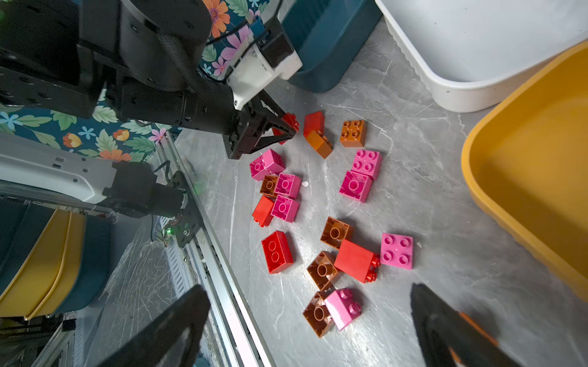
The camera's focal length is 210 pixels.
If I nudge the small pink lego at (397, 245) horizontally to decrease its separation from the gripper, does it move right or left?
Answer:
Left.
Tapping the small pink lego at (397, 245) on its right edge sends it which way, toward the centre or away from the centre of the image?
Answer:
Toward the centre.
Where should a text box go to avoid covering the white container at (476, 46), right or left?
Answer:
Left.
